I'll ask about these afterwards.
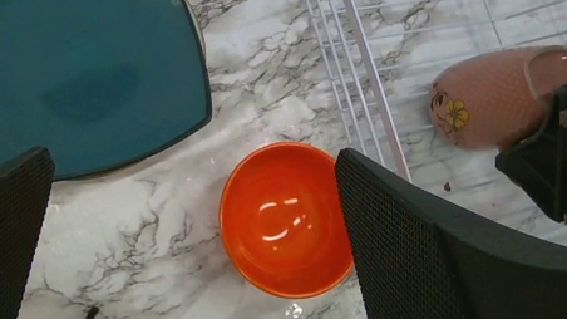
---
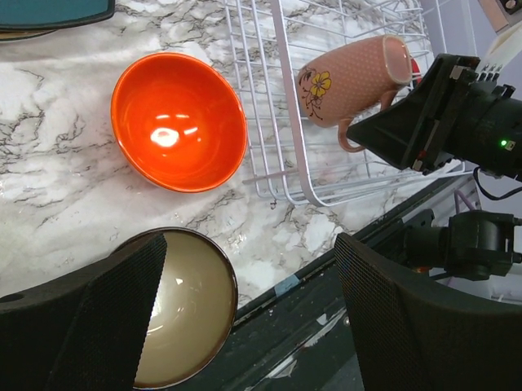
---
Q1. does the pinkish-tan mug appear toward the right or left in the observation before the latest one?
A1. right

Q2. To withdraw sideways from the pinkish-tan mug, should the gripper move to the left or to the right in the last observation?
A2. left

